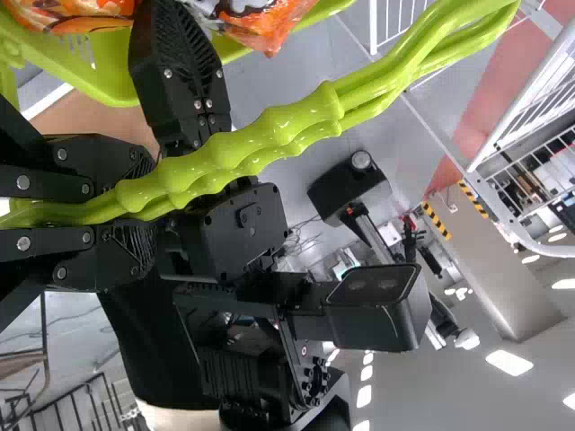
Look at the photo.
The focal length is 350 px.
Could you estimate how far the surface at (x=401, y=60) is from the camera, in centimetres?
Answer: 11.7 centimetres.
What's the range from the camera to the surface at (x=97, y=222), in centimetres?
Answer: 13.9 centimetres.
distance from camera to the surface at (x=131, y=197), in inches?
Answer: 5.2 inches.
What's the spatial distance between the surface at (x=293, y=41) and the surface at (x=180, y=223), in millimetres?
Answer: 1480 millimetres.
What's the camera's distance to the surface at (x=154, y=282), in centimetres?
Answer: 73.5 centimetres.
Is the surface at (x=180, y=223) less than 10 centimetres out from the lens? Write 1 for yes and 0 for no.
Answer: 0
